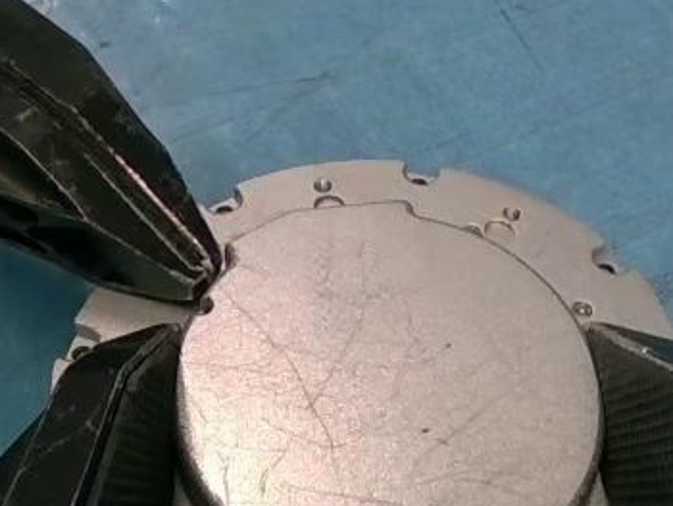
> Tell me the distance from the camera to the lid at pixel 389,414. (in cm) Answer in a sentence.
The depth is 8.9 cm.
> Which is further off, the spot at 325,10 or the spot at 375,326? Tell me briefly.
the spot at 325,10
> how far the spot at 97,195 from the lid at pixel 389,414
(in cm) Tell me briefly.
Close to 4.8 cm.
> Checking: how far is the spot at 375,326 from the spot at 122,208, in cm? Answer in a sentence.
That's roughly 3.7 cm.
